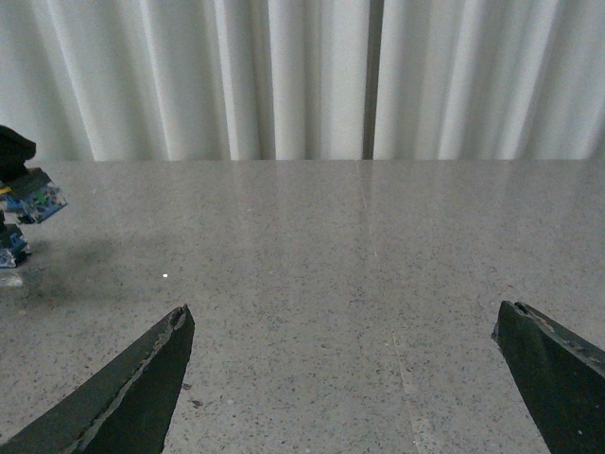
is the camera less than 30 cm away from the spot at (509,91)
no
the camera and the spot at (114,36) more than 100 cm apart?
no
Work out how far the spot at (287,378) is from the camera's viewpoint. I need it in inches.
Somewhere near 10.4 in.
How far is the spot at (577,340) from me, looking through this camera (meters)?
About 0.080 m.
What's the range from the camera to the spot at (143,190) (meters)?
Approximately 0.564 m.
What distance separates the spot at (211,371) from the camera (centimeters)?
It's about 27.2 cm away.
